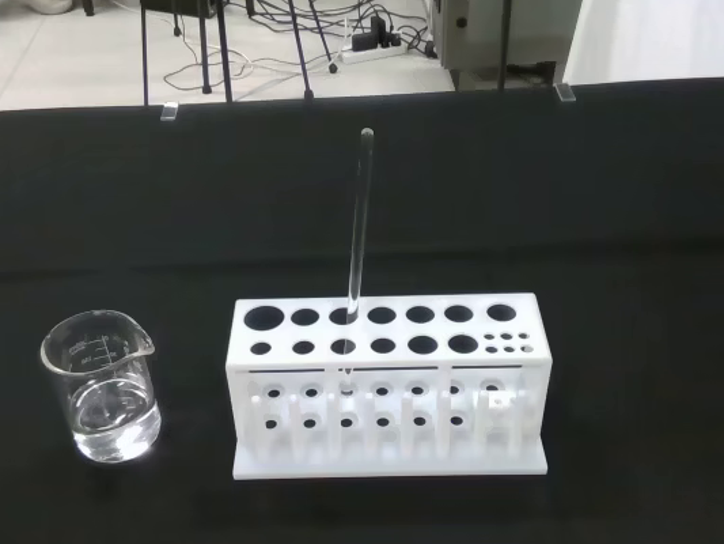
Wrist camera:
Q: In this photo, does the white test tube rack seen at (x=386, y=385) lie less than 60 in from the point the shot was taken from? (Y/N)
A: Y
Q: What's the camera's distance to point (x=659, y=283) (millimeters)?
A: 775 mm
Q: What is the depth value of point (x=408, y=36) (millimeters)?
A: 2991 mm
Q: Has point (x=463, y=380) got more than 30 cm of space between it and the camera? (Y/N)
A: Y
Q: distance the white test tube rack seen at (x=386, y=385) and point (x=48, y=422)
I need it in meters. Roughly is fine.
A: 0.28 m
